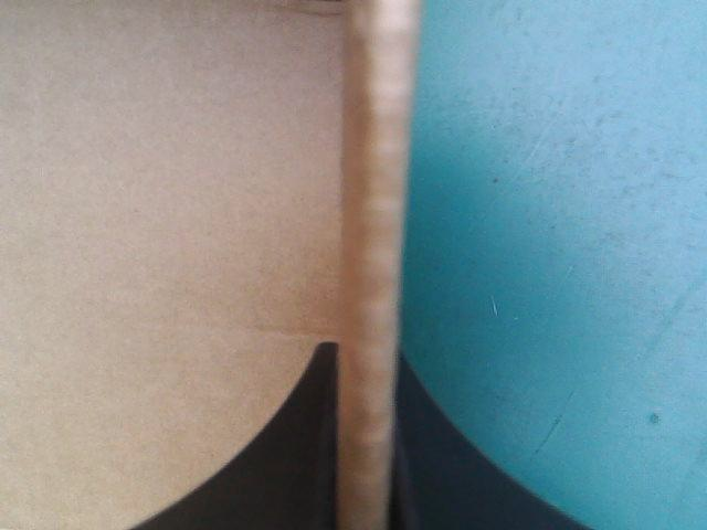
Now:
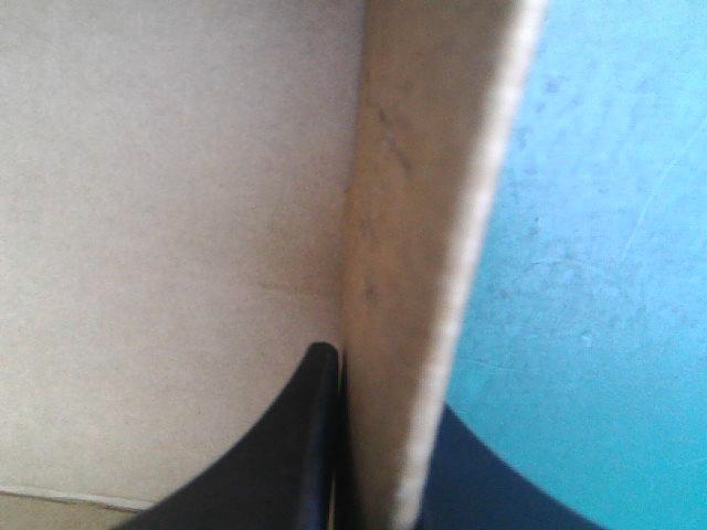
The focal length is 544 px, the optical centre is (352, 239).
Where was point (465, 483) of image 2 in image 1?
on the gripper
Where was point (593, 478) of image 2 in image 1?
hidden
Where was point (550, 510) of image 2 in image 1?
on the gripper
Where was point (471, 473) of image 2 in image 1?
on the gripper
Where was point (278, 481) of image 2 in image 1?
on the gripper
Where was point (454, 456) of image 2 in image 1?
on the gripper
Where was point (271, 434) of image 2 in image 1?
on the gripper
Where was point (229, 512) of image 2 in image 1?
on the gripper
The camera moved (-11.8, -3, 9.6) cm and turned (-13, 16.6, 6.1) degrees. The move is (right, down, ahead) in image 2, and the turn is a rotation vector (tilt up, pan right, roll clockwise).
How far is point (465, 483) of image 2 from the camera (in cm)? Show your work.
In image 1: it moves with the camera, so can't triangulate
Estimated depth ≈ 7.0 cm
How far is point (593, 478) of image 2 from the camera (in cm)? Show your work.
In image 1: hidden, so can't triangulate
Estimated depth ≈ 17.5 cm
